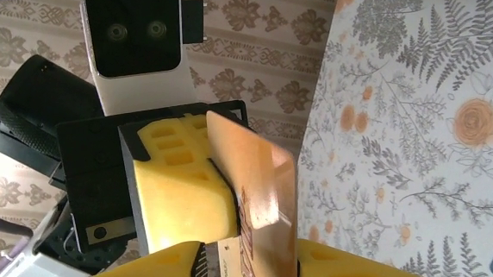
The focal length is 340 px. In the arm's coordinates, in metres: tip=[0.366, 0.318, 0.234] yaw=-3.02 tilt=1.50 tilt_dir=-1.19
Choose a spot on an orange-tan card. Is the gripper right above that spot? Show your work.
Orange-tan card: pixel (258, 260)
Spot straight below the gripper: (252, 255)
Gap right in the image ≈ 0.001 m
Gap up in the image ≈ -0.002 m
Image right, in the arm's axes = (cos(yaw), sin(yaw)) = (cos(-3.02), sin(-3.02)) = (-0.993, -0.121)
Image up, in the arm's axes = (-sin(yaw), cos(yaw)) = (0.121, -0.993)
Move = gap right × image right + gap up × image up = 0.001 × (-0.993, -0.121) + (-0.002) × (0.121, -0.993) = (-0.001, 0.002) m
Goal = tip + move = (0.366, 0.318) + (-0.001, 0.002) = (0.365, 0.320) m
Distance to move = √((-0.001)² + 0.002²) = 0.002 m
Lined up (within 0.02 m)? 0.002 < 0.02, so yes
